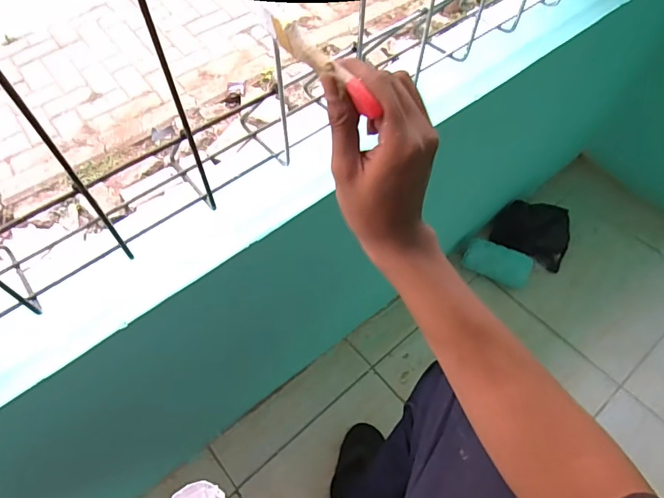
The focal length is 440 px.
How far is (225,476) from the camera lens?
92.4cm

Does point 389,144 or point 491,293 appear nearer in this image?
point 389,144

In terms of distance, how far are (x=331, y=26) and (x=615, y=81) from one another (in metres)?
1.26

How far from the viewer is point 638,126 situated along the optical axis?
1.31 m

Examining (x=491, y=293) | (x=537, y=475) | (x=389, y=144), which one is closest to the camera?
(x=389, y=144)

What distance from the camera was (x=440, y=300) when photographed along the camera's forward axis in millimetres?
326

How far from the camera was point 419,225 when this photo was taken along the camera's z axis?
0.34 m

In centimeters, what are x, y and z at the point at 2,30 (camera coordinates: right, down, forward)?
(-153.7, -101.6, 197.3)

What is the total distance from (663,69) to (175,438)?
5.008 ft

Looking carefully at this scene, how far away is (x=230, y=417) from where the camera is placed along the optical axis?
3.235 ft

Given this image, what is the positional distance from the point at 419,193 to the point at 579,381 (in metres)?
0.99

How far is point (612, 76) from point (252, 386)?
127.8cm

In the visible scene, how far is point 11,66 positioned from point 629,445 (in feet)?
8.40

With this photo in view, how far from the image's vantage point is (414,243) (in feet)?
1.09

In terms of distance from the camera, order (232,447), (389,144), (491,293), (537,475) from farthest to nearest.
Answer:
(491,293)
(232,447)
(537,475)
(389,144)

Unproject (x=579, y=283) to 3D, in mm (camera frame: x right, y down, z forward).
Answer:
(667, 94, 1228)

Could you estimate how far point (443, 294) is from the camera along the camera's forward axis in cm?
32.5

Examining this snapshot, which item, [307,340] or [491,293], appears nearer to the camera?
[307,340]

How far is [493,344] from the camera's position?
1.055 ft

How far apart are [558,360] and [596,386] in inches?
3.60

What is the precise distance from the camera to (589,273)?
123.1 cm

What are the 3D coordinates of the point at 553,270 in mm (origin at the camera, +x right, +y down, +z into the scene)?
(604, 59, 1238)

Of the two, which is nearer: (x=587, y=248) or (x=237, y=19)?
(x=587, y=248)
